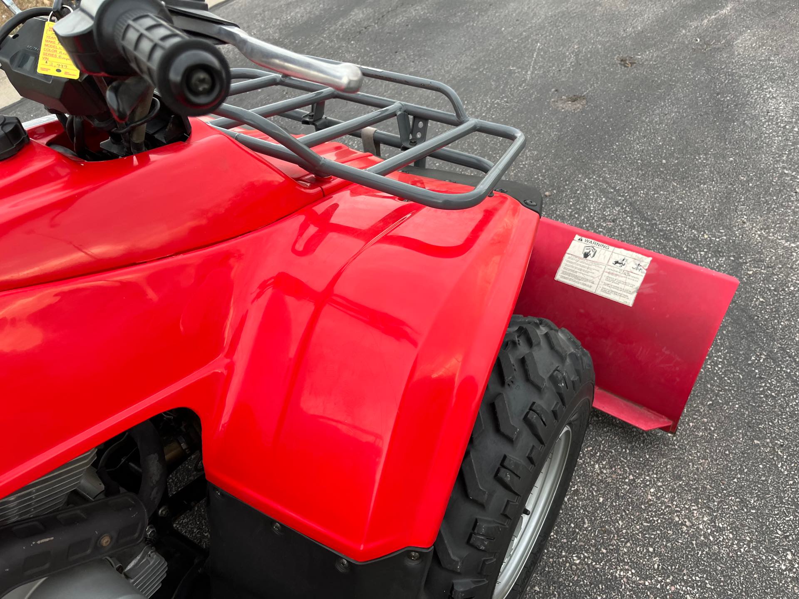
Operator: Find the true width of the brake lever at (x=278, y=55).
Robot: 1.7 centimetres
Operator: In this image, is the black handlebar grip narrower than 10 centimetres? Return a boolean.
Robot: true
Operator: Camera-to-black handlebar grip range?
Robot: 55.3 centimetres
